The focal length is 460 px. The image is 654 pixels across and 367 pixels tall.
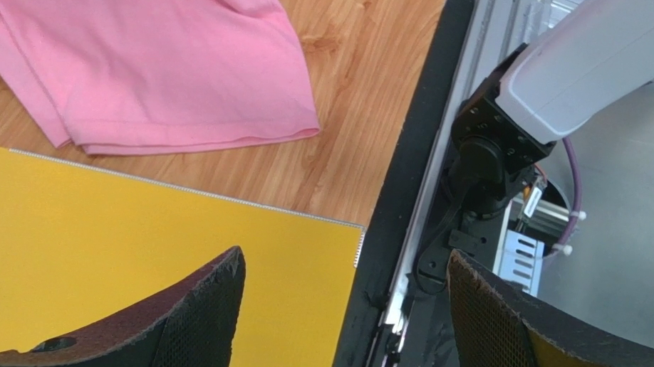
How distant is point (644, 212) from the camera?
46.4 centimetres

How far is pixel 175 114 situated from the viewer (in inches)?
17.21

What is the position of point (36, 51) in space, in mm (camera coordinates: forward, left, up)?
(441, 268, 122)

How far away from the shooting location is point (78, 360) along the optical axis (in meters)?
0.063

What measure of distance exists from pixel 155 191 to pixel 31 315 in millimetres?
101

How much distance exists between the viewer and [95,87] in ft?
1.447

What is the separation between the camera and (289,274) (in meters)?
0.278

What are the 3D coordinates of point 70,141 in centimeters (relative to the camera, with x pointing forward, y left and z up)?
(42.7, 23.1, 3.8)

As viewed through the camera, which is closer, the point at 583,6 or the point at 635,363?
the point at 635,363

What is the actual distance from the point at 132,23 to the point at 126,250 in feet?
0.888

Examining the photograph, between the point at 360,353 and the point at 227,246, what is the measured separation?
0.559 ft

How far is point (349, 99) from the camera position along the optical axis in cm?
48.2

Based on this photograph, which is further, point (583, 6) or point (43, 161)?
point (43, 161)

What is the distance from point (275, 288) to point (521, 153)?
0.198 meters

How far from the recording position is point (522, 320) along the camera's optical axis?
8.7 centimetres

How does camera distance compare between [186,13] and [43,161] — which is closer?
[43,161]

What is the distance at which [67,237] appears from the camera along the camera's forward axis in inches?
11.65

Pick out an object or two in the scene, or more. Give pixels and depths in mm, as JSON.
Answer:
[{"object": "black base rail", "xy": [397, 178], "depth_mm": 457}, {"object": "yellow folder", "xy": [100, 263], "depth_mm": 287}]
